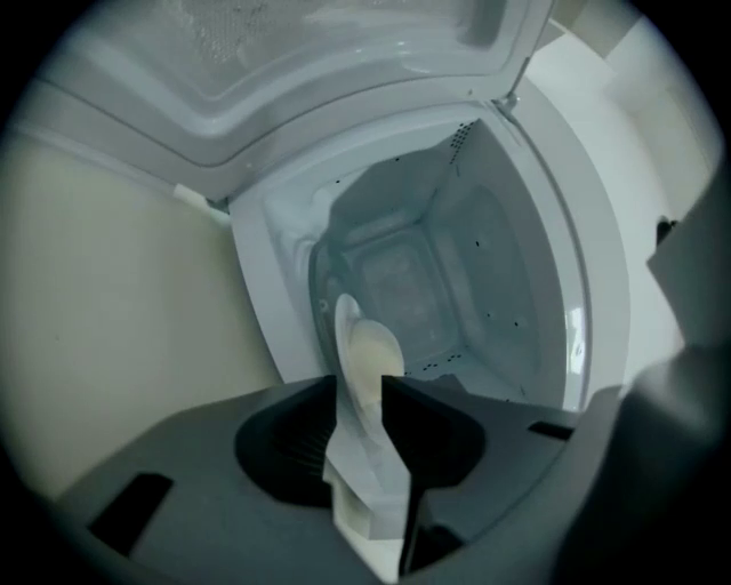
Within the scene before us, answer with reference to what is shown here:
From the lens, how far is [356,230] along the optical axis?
0.966ft

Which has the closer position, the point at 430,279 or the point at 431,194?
the point at 431,194

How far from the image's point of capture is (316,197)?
15.3 centimetres

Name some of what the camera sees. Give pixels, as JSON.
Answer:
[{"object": "white plate", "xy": [345, 333]}]

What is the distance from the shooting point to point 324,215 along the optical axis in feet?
0.635

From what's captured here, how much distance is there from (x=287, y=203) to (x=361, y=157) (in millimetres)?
71

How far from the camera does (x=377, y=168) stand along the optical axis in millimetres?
146

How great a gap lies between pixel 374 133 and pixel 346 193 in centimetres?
9.2

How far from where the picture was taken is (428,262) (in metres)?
0.329

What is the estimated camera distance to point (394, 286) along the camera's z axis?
33.8 centimetres

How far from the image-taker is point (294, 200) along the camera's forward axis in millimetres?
130

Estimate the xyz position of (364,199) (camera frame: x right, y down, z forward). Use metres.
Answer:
(-0.001, -0.116, 0.201)

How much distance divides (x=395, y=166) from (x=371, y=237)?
17.9 cm

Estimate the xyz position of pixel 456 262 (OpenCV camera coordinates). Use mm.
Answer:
(151, -49, 267)

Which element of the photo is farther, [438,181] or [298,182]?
[438,181]

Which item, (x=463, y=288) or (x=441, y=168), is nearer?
(x=441, y=168)

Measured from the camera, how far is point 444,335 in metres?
0.329

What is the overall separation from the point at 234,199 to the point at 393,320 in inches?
12.23
